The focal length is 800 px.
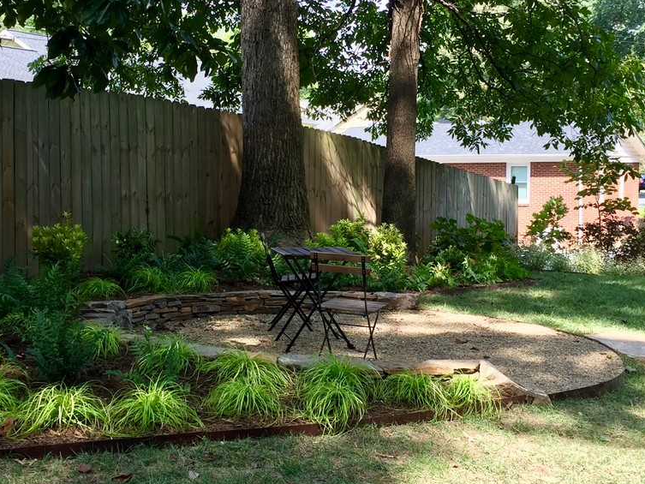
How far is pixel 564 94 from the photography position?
43.8 feet

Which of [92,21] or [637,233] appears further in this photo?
[637,233]

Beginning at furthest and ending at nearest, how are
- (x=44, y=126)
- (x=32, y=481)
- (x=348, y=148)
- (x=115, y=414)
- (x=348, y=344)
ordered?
(x=348, y=148)
(x=44, y=126)
(x=348, y=344)
(x=115, y=414)
(x=32, y=481)

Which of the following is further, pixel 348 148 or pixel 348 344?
pixel 348 148

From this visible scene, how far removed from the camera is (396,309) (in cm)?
875

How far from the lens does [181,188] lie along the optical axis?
9.46 metres

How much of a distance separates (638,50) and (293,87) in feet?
159

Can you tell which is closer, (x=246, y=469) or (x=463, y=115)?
(x=246, y=469)

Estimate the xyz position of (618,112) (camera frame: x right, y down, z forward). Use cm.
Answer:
(479, -210, 1305)

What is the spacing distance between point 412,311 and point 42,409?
205 inches

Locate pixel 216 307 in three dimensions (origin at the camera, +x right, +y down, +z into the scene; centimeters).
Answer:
(-105, 65, 794)

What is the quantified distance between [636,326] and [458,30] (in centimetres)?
715

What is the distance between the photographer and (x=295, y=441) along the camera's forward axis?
14.0 ft

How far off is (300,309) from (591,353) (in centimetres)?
244

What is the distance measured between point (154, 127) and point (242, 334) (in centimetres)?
322

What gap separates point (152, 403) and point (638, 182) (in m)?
34.5

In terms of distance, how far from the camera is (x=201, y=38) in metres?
5.65

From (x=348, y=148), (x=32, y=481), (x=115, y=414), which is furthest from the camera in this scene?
(x=348, y=148)

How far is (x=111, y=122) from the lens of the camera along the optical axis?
865 centimetres

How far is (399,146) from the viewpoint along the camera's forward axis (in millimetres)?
11495

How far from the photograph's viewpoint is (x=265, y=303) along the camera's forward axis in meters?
8.20

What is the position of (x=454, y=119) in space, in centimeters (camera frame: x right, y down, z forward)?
(278, -258, 1694)

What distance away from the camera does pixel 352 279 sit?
941 centimetres
